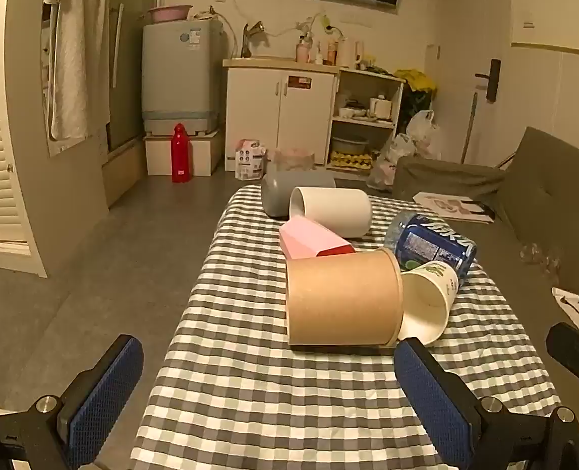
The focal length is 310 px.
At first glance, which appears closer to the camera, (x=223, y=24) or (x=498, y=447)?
(x=498, y=447)

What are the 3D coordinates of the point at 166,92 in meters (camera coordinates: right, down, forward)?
(-0.760, -0.914, 1.713)

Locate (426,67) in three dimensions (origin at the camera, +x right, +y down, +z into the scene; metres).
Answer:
(1.112, -1.348, 2.051)

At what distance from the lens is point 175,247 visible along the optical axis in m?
1.269

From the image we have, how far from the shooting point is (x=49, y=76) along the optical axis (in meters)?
0.802

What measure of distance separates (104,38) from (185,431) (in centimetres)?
159.0

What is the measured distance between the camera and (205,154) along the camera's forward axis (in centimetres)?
193.7

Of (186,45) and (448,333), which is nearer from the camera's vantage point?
(448,333)

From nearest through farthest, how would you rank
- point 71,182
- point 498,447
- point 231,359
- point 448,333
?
1. point 498,447
2. point 231,359
3. point 448,333
4. point 71,182

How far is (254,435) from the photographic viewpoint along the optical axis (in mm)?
178

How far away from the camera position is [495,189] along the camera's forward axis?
1.185 meters

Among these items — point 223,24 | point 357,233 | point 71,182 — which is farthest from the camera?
point 223,24

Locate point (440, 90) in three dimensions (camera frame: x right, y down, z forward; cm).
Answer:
(111.2, -106.2, 190.4)

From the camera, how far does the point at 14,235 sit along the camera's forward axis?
88.8 centimetres

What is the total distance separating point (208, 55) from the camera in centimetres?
162.6

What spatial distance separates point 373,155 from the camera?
222.5cm

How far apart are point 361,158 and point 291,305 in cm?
207.2

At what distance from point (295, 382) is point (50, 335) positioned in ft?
3.102

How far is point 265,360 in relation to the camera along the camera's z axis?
0.788 ft

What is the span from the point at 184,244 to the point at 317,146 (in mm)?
1176

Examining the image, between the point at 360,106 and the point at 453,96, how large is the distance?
69.2cm

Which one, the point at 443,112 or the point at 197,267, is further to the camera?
the point at 443,112

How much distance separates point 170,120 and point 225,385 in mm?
1952
